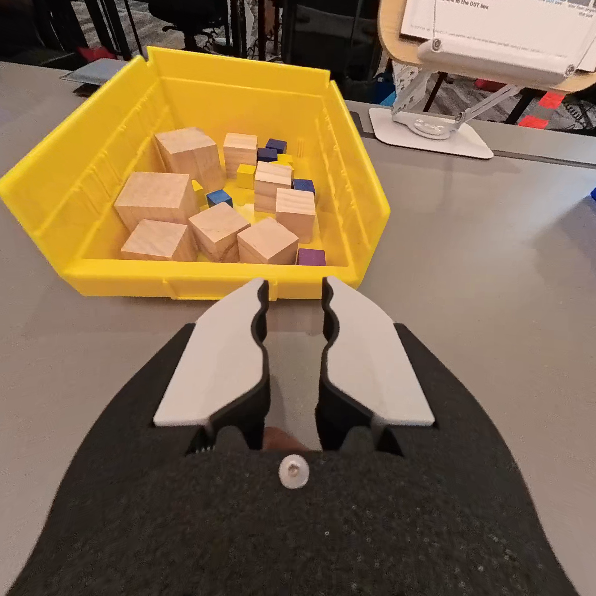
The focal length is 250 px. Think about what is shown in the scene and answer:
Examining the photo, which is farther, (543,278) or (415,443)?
(543,278)

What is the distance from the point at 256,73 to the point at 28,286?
329 millimetres

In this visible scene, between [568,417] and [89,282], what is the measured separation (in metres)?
0.37

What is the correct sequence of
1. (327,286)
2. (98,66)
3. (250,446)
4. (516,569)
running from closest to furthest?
(516,569)
(327,286)
(250,446)
(98,66)

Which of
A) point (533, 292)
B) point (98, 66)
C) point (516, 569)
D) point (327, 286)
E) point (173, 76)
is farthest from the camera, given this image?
point (98, 66)

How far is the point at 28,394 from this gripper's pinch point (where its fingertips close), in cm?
19.2

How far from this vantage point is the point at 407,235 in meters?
0.30

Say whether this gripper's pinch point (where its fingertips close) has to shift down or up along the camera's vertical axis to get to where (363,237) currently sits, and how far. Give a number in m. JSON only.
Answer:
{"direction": "up", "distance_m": 0.034}

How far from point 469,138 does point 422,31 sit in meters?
0.25

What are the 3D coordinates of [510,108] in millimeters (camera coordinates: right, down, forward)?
(2523, -2250, 2969)

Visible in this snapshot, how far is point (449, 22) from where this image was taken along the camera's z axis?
32.2cm

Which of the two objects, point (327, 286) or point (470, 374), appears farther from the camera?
point (470, 374)

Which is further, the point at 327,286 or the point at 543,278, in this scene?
the point at 543,278

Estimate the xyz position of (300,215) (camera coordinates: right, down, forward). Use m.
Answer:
(0.003, -0.080, 0.242)

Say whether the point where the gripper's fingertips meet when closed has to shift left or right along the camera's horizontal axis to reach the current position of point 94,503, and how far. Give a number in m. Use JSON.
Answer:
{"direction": "left", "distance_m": 0.038}

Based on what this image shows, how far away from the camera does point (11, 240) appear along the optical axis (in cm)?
23.5

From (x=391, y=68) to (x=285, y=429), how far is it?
107.27 inches

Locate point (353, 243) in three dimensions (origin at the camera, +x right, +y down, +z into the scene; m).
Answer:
(0.044, -0.042, 0.196)

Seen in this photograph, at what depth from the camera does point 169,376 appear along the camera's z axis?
2.87 inches

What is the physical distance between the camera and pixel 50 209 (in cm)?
15.3

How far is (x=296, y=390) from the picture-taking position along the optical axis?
0.19 m

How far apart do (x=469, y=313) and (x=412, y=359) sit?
0.21 metres

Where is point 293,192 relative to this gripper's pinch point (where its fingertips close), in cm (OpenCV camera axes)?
(-0.4, -9.8, 11.4)

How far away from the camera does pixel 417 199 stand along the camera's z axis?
1.162ft

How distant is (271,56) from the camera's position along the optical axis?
9.709 feet

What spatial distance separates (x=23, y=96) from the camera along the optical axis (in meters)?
0.40

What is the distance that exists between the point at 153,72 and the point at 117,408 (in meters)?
0.38
